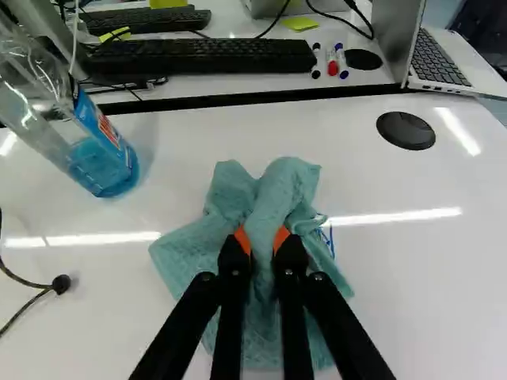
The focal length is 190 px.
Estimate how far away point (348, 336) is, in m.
0.090
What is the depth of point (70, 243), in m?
0.208
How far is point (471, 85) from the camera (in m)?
0.338
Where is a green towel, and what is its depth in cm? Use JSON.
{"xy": [275, 199], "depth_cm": 15.7}
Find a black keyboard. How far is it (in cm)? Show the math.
Pixel: (185, 55)
Opposite edges: (89, 58), (313, 54)
Size in pixels = sqrt((313 - 89)^2 + (58 - 54)^2) = 224 px
Real size: about 42.2 cm
Depth = focal length * real size / size in pixels = 190 * 42.2 / 224 = 35.8 cm
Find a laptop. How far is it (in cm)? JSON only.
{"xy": [428, 58], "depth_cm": 38.4}
